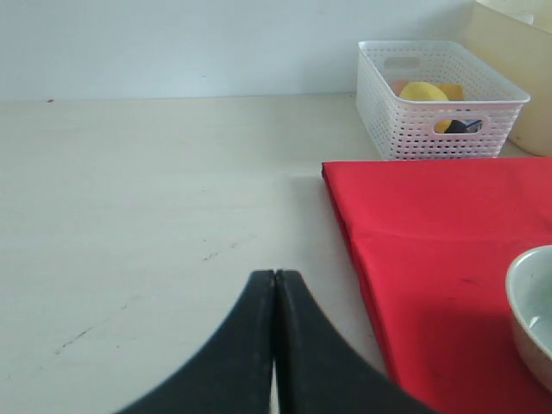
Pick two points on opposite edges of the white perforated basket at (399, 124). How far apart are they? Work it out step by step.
True size ≈ 22.6 cm
Opposite edges: (356, 100), (528, 100)
Size in pixels = 528 - 356 = 172 px
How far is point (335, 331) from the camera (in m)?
0.085
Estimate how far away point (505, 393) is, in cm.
26.8
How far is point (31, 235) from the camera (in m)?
0.402
